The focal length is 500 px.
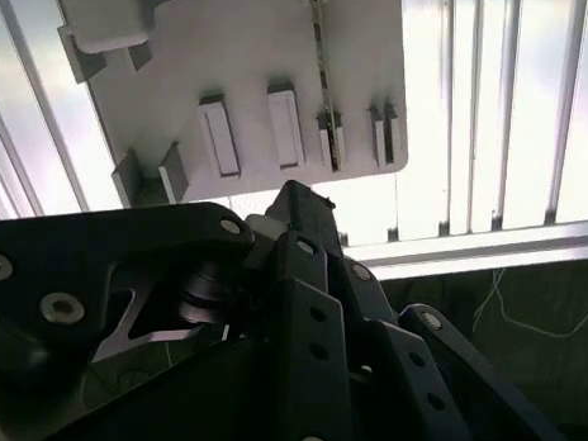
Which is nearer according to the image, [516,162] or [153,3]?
[153,3]

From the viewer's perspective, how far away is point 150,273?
0.324 ft

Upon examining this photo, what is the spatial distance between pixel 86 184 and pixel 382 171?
0.224 m

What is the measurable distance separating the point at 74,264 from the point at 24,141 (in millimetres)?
332

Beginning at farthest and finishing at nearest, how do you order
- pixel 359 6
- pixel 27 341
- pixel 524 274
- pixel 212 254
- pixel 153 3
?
pixel 524 274
pixel 359 6
pixel 153 3
pixel 212 254
pixel 27 341

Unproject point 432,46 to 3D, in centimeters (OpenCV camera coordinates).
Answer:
(8.9, -11.2, 33.2)

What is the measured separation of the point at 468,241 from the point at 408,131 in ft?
0.354

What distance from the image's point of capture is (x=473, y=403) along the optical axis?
105 millimetres

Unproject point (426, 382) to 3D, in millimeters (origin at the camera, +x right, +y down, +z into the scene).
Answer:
(24, 29, 90)

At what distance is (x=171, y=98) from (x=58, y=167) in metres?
0.110

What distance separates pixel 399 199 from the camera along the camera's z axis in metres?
0.388

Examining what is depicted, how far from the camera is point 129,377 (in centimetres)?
159.9

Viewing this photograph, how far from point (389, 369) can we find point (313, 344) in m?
0.016

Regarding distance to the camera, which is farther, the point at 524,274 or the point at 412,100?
the point at 524,274

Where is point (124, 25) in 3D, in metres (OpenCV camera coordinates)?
(-0.064, -0.073, 0.188)

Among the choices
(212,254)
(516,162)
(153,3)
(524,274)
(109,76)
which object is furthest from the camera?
(524,274)

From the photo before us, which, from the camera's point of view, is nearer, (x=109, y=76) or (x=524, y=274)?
(x=109, y=76)

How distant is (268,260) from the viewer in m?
0.121

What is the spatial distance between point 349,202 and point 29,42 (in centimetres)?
25.0

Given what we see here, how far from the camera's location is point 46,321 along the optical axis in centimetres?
6.9

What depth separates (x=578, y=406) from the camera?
169.0 centimetres

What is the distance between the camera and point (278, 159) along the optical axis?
36.0cm

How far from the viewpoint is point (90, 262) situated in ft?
0.276
